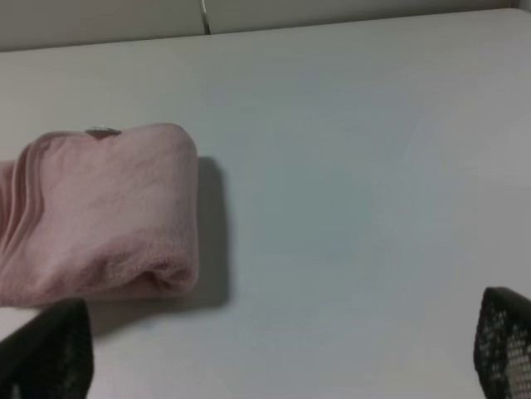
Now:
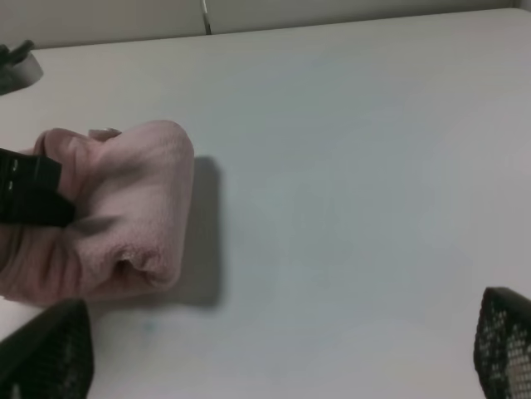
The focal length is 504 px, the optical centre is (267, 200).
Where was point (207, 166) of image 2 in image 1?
[208, 167]
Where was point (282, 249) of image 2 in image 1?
[286, 250]
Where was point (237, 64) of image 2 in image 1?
[237, 64]
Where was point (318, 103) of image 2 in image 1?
[318, 103]
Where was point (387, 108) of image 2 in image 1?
[388, 107]
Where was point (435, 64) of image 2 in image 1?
[435, 62]
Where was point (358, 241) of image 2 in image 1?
[362, 241]
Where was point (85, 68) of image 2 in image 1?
[84, 69]
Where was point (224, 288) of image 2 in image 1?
[228, 289]
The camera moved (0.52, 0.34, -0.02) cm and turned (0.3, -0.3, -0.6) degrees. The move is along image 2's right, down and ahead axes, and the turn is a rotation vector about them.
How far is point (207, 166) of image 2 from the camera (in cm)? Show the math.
In image 1: (208, 167)
Lens distortion: small
Without the rotation = (208, 167) rotated by (-0.3, 0.3, 0.6) degrees = (211, 169)
Disparity in x = 211 - 207 = 4 px, too small to triangulate
Depth ≈ 50.9 cm
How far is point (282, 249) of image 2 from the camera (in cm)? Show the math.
In image 1: (286, 250)
Lens distortion: small
Without the rotation = (286, 250) rotated by (-0.3, 0.3, 0.6) degrees = (288, 253)
Disparity in x = 288 - 282 = 6 px, too small to triangulate
Depth ≈ 43.8 cm
